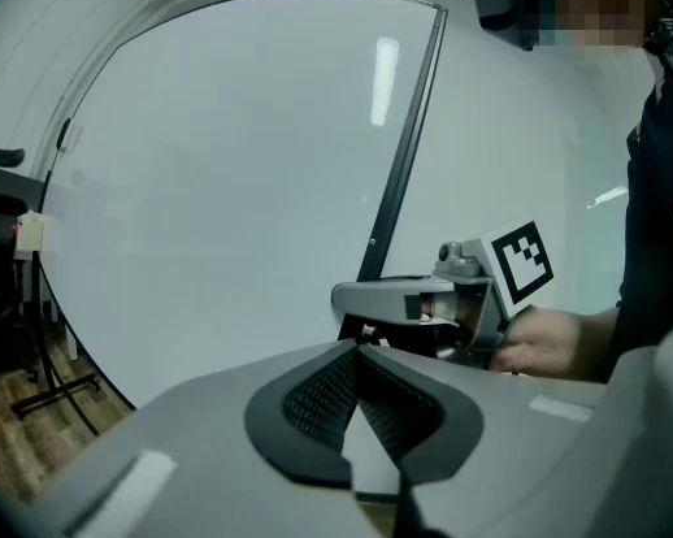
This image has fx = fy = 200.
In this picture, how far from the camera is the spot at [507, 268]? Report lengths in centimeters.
11.4 centimeters
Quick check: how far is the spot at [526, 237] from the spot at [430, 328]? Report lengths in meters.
0.111 meters
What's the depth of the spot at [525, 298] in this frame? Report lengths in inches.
4.3 inches
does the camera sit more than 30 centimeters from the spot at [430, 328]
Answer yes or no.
no
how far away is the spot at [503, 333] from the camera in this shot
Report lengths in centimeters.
11.5 centimeters
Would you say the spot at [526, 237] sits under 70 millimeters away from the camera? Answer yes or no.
no
